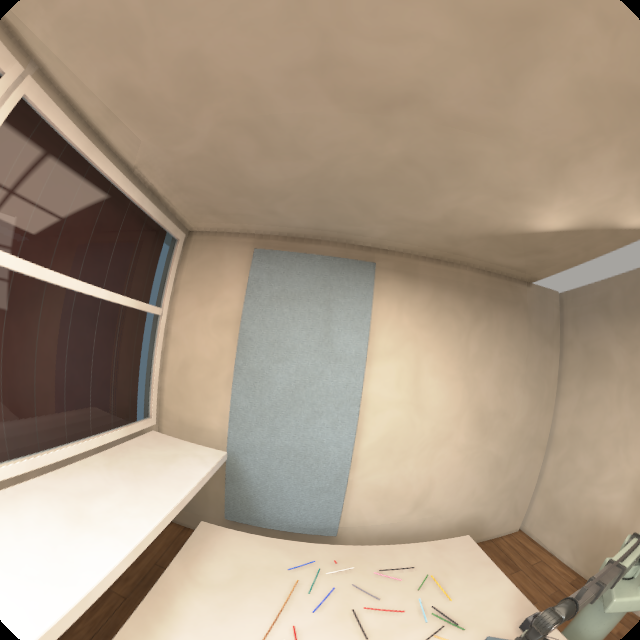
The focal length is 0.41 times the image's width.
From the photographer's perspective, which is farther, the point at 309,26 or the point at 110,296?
the point at 110,296

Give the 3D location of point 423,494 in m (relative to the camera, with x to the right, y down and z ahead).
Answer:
(0.835, 1.408, 1.698)

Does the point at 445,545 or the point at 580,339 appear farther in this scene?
the point at 580,339

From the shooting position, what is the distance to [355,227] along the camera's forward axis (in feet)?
5.494

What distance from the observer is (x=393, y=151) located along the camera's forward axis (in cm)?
91.9

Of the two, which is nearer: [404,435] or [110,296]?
[110,296]

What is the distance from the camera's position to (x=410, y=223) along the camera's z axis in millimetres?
1494

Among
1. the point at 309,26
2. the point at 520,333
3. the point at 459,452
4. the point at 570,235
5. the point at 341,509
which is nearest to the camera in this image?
the point at 309,26

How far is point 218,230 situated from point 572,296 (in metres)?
3.354

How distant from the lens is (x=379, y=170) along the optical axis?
1.064 metres

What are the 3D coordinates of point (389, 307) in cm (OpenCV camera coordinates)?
(50.8, -9.1, 188.6)

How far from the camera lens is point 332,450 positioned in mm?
1680

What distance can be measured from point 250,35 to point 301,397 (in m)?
1.877

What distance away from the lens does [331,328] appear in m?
1.787

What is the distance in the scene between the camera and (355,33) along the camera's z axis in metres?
0.416

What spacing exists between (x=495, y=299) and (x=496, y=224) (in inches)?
34.88

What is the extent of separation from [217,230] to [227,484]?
197.7 centimetres

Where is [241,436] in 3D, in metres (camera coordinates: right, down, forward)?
(-0.553, 0.820, 1.684)

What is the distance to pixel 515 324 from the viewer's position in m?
1.881

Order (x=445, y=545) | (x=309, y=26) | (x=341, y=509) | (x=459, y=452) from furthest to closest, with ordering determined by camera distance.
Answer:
(x=459, y=452)
(x=341, y=509)
(x=445, y=545)
(x=309, y=26)

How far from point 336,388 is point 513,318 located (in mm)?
1660

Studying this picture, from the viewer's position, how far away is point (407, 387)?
5.948ft

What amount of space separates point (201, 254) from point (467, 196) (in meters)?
1.890
